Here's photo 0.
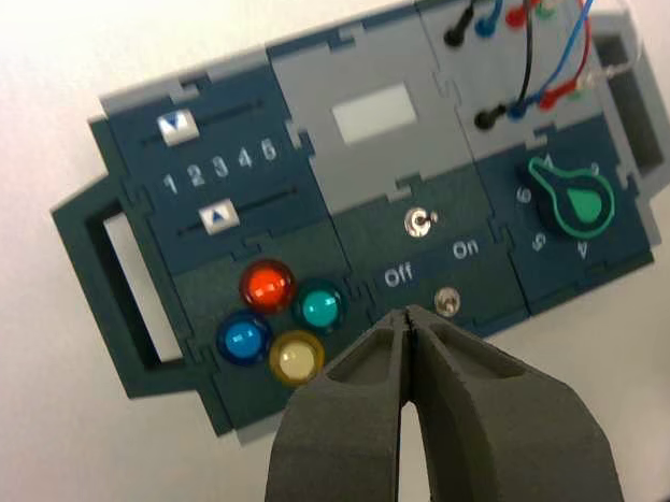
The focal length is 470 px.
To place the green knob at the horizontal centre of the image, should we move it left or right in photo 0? Left.
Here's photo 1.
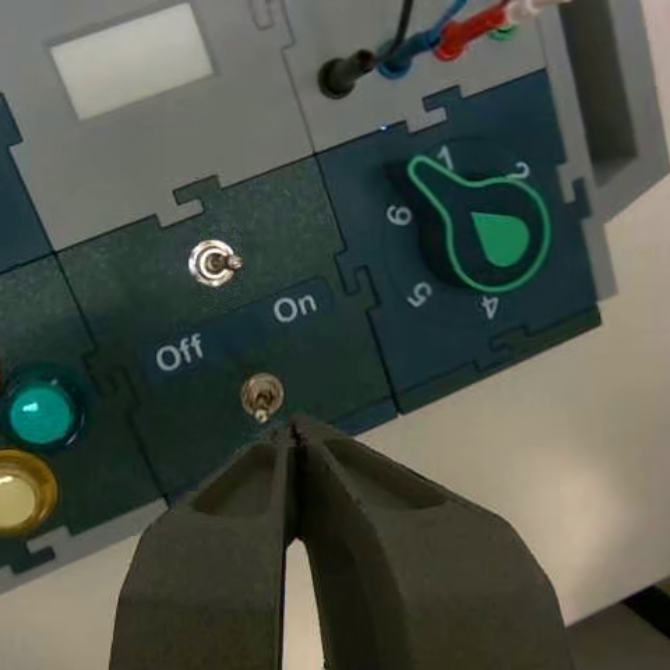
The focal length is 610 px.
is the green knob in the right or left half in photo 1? Right.
